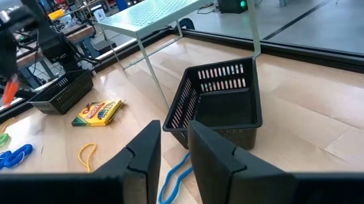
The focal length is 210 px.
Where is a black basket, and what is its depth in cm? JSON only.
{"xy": [219, 105], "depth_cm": 33.9}
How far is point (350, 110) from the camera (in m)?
0.248
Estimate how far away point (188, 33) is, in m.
0.664
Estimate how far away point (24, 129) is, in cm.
54.2
